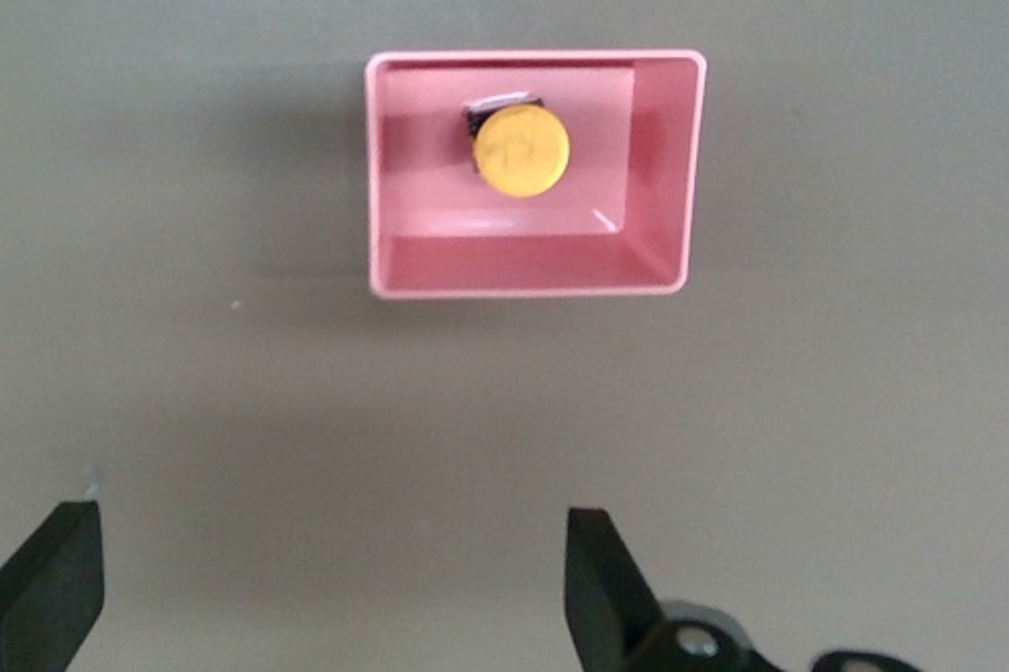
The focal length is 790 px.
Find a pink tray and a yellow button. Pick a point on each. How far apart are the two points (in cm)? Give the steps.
Pink tray: pixel (607, 231), depth ≈ 42.4 cm
Yellow button: pixel (521, 144), depth ≈ 32.7 cm
Difference across the image ≈ 7.1 cm
Depth difference = 42.4 − 32.7 = 9.7 cm
Distance = √(difference across the image² + depth difference²) = √(7.1² + 9.7²) = 12.0 cm
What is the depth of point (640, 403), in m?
0.456
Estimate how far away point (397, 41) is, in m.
0.397
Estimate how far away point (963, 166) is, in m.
0.422
